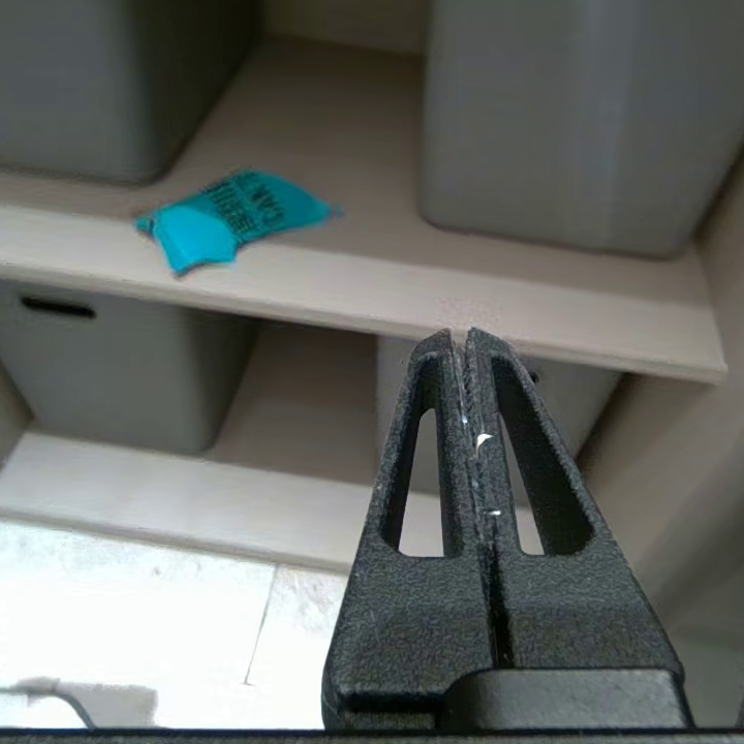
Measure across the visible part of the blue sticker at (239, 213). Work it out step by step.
True span ≈ 12.4 cm
Endpoints: (161, 247), (300, 188)
Span in pixels = √((300 - 161)² + (247 - 188)²) = 151 px
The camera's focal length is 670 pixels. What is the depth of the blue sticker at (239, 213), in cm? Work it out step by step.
Distance from the camera = focal length × true span / span in pixels = 670 × 12.4 / 151 = 55.0 cm
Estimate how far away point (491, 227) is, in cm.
55.5
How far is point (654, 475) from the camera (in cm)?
60.4
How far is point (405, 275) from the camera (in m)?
0.527
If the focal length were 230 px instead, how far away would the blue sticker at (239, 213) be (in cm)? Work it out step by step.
Distance from the camera = focal length × true span / span in pixels = 230 × 12.4 / 151 = 18.9 cm
